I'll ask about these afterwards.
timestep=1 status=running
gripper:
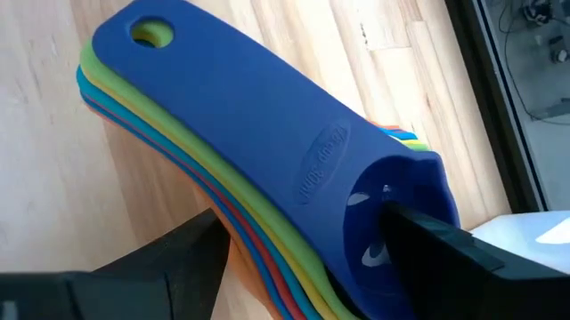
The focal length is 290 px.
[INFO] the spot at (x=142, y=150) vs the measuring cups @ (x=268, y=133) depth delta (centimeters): 4.7
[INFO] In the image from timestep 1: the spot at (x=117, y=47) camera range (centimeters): 7.1
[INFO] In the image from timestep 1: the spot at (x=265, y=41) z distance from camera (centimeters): 15.9
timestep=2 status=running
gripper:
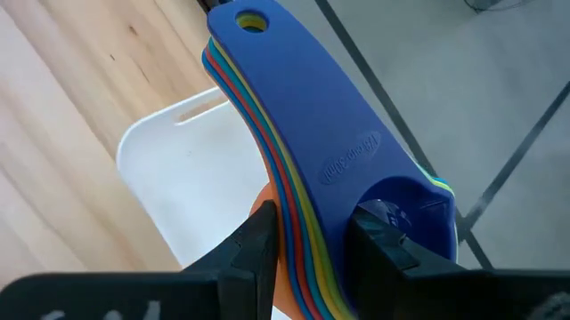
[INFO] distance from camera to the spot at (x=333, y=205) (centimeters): 8.7
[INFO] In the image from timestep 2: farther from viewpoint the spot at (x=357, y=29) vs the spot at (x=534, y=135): spot at (x=534, y=135)
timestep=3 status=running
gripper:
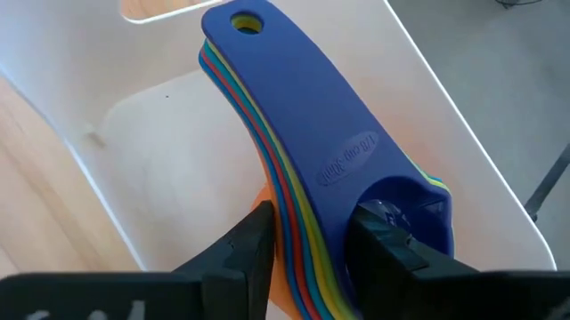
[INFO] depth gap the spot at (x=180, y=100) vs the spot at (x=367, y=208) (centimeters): 7.0
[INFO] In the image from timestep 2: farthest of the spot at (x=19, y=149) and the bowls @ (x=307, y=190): spot at (x=19, y=149)
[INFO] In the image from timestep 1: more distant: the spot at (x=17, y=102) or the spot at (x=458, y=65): spot at (x=458, y=65)
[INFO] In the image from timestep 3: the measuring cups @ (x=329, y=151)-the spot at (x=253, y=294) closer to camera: spot at (x=253, y=294)
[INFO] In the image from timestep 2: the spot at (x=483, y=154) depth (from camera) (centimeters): 180.8
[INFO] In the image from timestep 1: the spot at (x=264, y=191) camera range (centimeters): 7.3
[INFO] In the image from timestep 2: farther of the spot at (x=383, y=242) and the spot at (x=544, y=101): spot at (x=544, y=101)
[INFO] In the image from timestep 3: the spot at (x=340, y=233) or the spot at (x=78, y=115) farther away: spot at (x=78, y=115)
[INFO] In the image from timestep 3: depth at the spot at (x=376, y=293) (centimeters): 7.7
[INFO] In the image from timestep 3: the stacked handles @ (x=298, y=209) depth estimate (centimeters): 8.9
